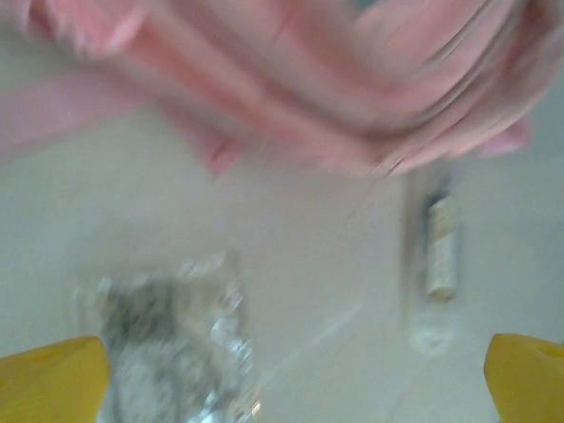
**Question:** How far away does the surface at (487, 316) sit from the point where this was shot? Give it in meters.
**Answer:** 0.303 m

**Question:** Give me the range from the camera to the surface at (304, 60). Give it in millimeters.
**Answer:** 163 mm

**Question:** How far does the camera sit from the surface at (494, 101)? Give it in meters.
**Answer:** 0.220 m

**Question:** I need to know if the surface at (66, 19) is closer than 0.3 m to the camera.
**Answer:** yep

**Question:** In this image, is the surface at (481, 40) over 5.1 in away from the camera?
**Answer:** yep

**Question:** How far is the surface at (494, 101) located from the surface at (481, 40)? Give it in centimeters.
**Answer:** 3.6 cm

